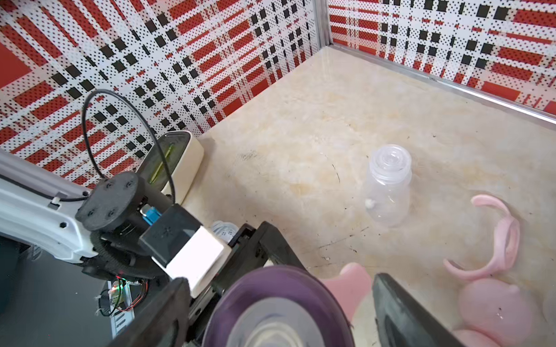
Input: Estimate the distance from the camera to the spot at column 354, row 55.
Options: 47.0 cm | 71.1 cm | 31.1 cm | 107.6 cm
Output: 71.1 cm
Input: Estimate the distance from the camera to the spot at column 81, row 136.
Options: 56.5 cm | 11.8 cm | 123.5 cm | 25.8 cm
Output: 56.5 cm
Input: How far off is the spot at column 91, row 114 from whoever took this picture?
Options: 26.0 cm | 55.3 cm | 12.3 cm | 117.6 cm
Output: 55.3 cm
